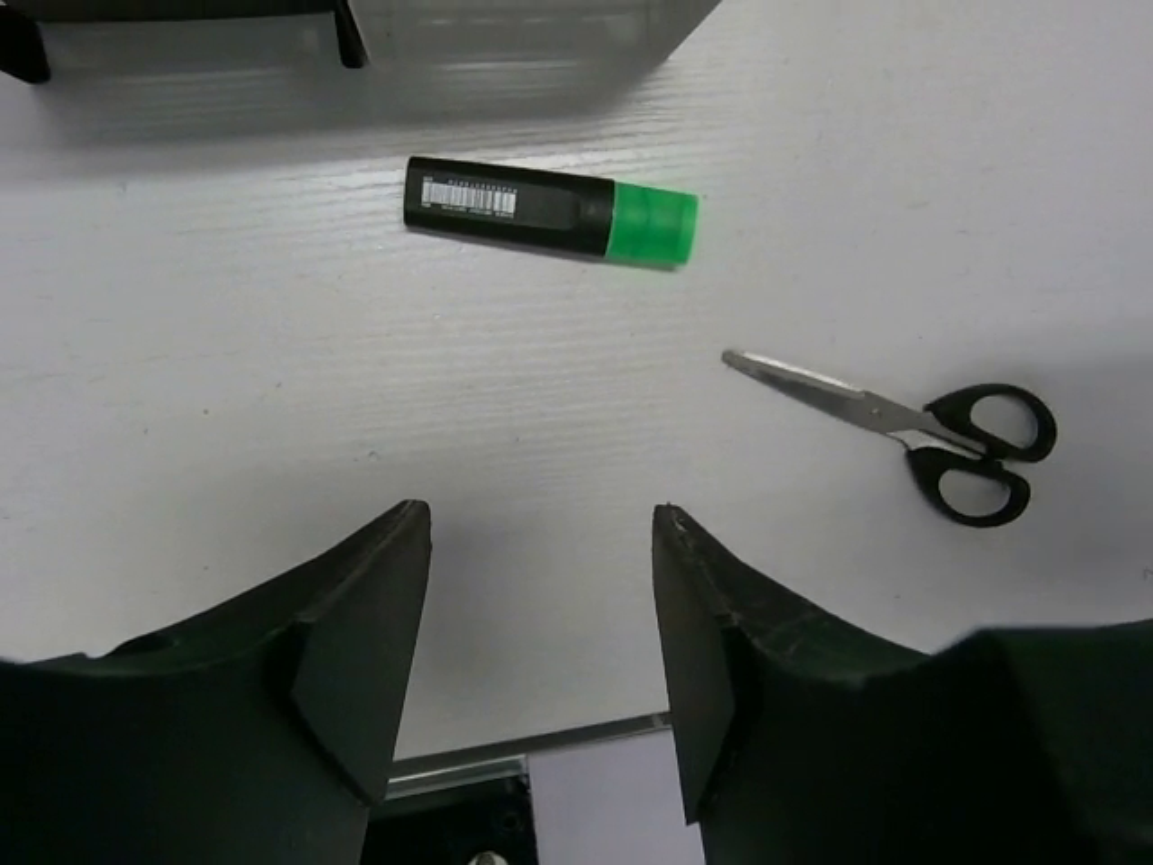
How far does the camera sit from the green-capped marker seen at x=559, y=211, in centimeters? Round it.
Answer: Looks like 25cm.
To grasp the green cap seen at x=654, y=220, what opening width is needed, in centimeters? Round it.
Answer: About 3cm.
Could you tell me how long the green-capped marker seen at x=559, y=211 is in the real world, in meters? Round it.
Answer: That's around 0.10m.
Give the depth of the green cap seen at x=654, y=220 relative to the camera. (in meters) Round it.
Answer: Approximately 0.25m.
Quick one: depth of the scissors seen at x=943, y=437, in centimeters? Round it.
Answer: 30cm.
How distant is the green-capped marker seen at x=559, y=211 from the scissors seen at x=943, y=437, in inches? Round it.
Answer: My estimate is 8in.
